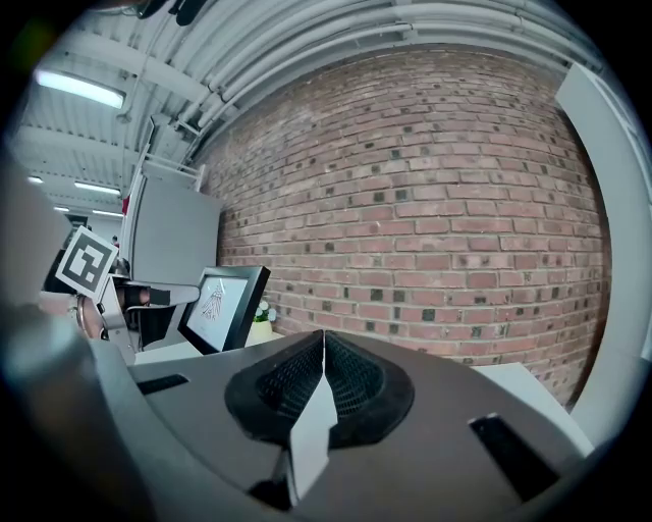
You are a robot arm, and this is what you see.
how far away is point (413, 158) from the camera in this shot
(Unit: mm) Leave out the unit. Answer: 456
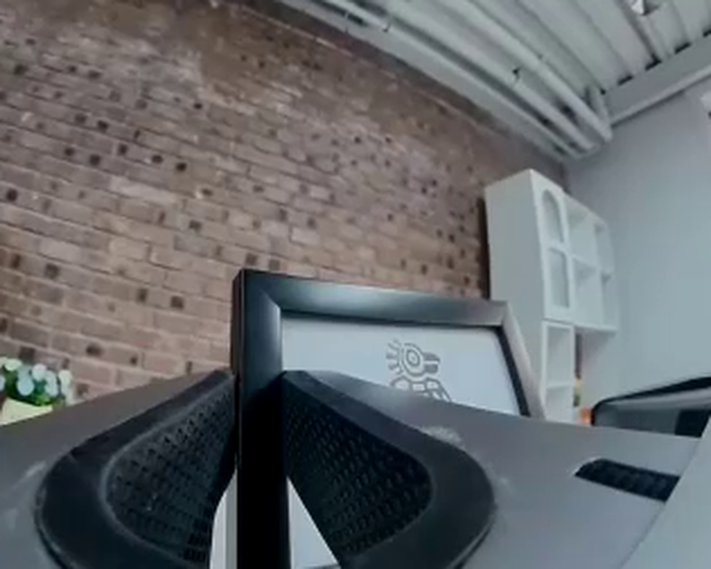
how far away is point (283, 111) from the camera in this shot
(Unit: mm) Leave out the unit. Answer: 1116
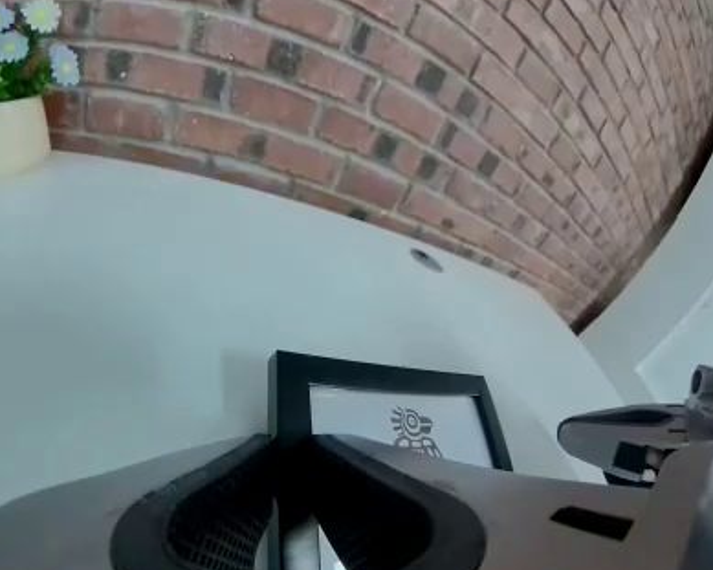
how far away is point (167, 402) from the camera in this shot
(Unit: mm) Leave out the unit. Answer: 101
